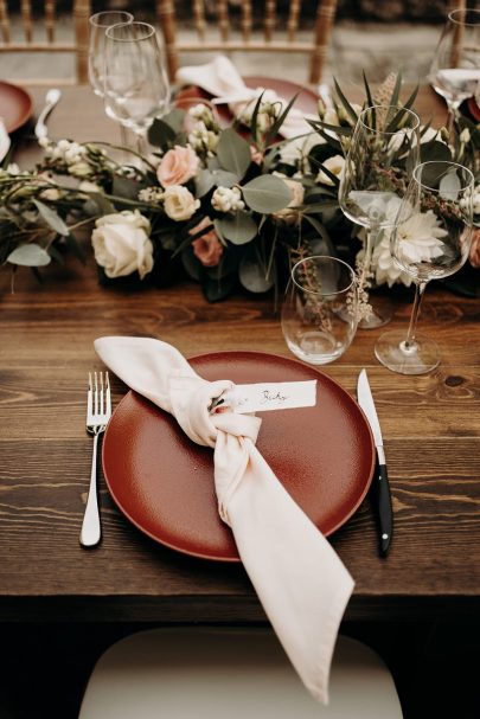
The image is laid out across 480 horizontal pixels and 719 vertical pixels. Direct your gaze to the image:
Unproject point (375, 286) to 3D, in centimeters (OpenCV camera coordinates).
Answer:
(21, -11, 110)

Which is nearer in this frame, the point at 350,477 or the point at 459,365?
the point at 350,477

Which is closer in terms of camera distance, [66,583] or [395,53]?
[66,583]

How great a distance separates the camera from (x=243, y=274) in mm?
1083

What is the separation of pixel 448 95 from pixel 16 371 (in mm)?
976

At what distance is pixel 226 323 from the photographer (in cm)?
106

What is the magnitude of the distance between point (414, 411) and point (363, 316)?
0.46 ft

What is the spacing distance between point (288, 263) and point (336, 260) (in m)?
0.15

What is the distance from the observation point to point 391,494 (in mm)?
814

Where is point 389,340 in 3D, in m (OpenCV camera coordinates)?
(0.22, -0.03, 1.03)

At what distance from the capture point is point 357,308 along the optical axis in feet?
3.00

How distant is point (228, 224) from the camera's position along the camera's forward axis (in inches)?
41.3

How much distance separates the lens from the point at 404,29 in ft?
13.2

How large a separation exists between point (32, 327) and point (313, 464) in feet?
1.58

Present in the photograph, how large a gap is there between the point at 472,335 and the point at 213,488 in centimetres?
48

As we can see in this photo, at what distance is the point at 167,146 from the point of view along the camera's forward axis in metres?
1.14

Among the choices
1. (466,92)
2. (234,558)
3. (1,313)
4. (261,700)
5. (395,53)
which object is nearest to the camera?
(234,558)

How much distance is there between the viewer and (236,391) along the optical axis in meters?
0.87

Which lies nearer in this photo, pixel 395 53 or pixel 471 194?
pixel 471 194

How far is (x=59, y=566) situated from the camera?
74 centimetres

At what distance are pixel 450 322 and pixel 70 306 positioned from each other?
0.57 meters

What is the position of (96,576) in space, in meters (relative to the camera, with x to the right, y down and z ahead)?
(-0.15, 0.22, 0.73)

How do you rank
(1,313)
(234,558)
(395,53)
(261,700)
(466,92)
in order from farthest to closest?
(395,53) > (466,92) > (1,313) > (261,700) > (234,558)
